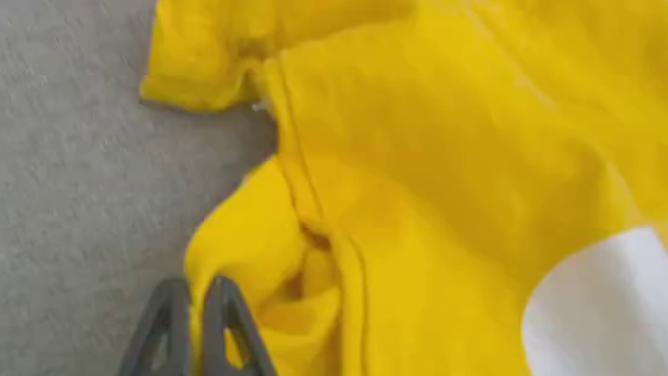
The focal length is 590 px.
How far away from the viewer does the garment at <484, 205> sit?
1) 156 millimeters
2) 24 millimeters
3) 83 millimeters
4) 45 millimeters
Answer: 1
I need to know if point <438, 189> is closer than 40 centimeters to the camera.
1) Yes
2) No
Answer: 1
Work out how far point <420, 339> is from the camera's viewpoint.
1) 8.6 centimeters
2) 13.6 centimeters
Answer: 2
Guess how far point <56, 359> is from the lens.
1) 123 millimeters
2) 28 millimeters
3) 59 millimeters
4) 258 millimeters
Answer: 1
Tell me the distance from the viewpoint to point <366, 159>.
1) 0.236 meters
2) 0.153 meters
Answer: 2
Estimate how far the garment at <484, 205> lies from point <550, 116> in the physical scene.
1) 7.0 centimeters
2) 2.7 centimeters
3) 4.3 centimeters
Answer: 2
